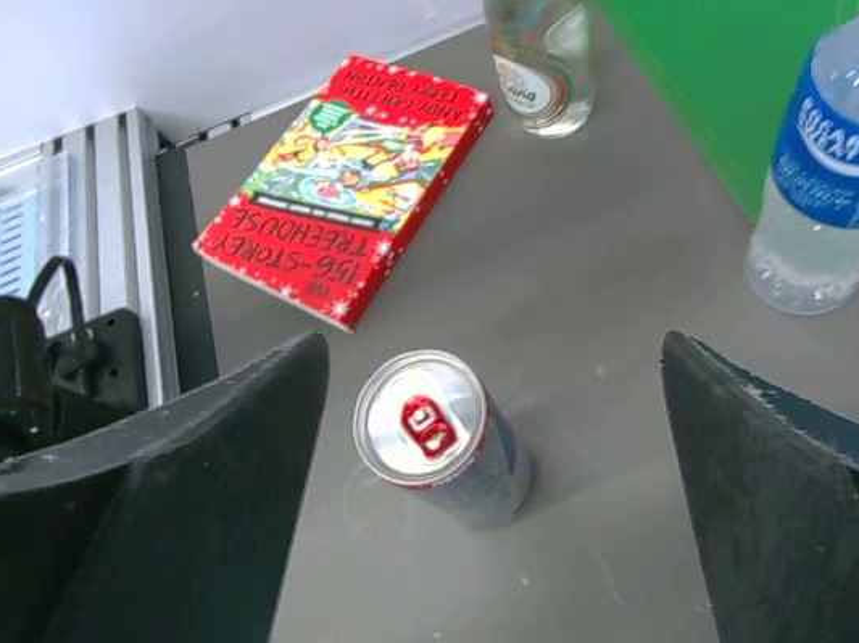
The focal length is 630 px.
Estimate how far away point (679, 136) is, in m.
0.441
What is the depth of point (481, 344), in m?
0.392
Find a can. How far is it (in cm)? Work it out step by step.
Pixel: (434, 434)
Edges: (417, 493), (478, 378)
Size in pixels = √((478 − 417)² + (493 − 378)²) = 130 px
Physical size ≈ 4.7 cm
Depth = focal length × physical size ÷ size in pixels = 630 × 4.7 ÷ 130 = 22.8 cm
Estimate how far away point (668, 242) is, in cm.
40.3
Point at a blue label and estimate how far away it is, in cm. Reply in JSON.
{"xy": [850, 174], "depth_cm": 25.3}
